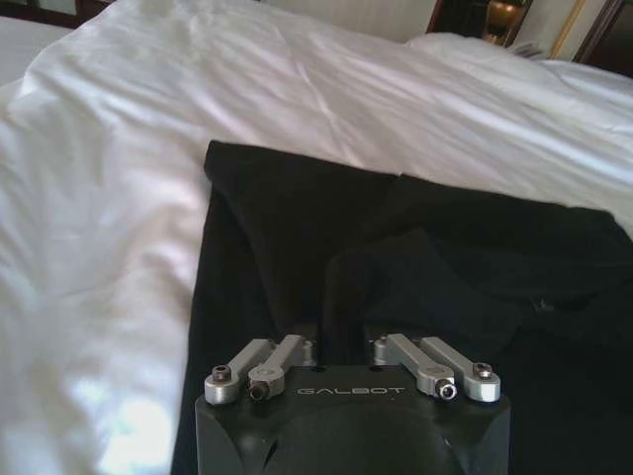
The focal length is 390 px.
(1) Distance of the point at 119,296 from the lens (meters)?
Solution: 0.240 m
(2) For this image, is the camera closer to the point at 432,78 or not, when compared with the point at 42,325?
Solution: no
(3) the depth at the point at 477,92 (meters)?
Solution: 0.918 m
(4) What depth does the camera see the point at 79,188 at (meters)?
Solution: 0.314 m
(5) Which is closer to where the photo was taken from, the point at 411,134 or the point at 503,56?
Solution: the point at 411,134
